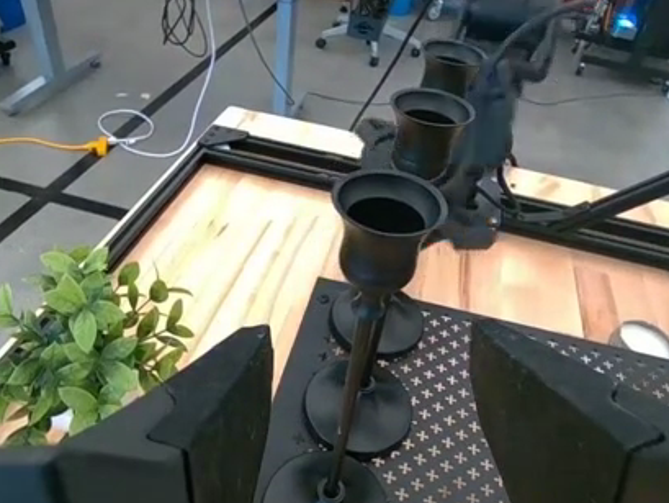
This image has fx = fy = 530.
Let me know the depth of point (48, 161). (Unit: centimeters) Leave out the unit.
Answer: 218.5
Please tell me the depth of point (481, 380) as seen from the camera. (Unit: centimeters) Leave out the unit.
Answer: 9.9
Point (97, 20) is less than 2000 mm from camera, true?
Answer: no
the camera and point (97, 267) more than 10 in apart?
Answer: yes
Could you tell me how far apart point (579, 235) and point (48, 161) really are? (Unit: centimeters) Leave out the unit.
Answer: 215.3
